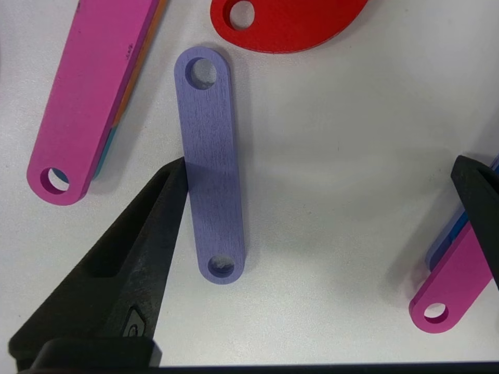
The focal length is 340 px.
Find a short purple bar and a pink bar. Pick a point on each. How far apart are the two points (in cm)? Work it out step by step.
Short purple bar: at (210, 163), depth ~ 11.9 cm
Pink bar: at (90, 95), depth ~ 10.8 cm
Offset in the image plane ~ 4.2 cm
Depth offset = 11.9 - 10.8 = 1.1 cm
Straight-line distance = sqrt(offset in the image plane**2 + depth offset**2) = sqrt(4.2**2 + 1.1**2) = 4.3 cm
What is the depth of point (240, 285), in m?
0.14
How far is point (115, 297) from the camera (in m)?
0.07
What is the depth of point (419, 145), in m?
0.12
